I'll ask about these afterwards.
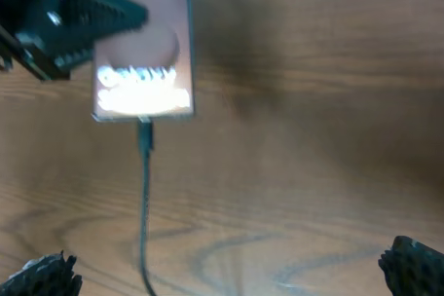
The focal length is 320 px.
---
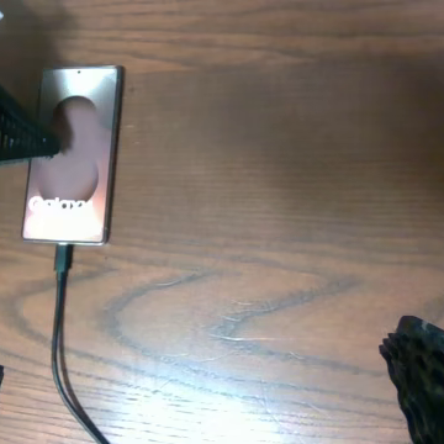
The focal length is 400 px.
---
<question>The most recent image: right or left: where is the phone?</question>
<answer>left</answer>
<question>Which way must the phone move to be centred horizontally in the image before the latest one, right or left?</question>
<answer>right</answer>
